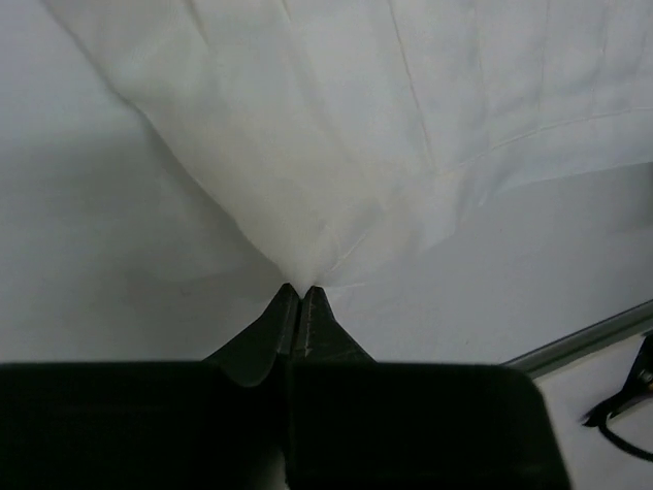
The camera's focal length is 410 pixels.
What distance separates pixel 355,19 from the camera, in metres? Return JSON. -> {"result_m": 0.154}
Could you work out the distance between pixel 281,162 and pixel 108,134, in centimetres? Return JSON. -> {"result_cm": 6.4}
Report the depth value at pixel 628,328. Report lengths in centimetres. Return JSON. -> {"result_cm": 37.4}
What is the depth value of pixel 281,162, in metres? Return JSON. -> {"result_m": 0.167}
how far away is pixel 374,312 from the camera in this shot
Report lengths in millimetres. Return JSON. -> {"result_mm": 225}
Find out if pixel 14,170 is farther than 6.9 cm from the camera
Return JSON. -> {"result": true}
